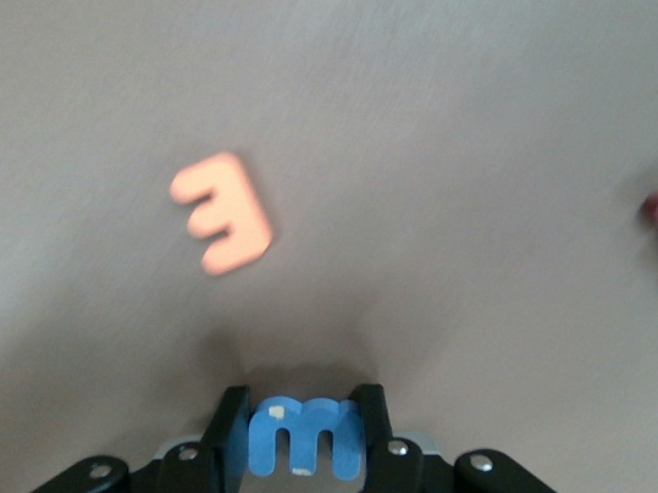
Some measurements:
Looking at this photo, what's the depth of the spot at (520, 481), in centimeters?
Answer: About 10.2cm
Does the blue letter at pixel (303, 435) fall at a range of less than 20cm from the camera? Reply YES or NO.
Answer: YES
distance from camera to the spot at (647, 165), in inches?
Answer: About 5.9in
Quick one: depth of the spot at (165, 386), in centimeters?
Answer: About 15.7cm
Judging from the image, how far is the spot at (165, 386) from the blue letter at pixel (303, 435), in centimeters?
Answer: About 4.9cm
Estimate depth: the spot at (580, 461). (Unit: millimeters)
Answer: About 164mm
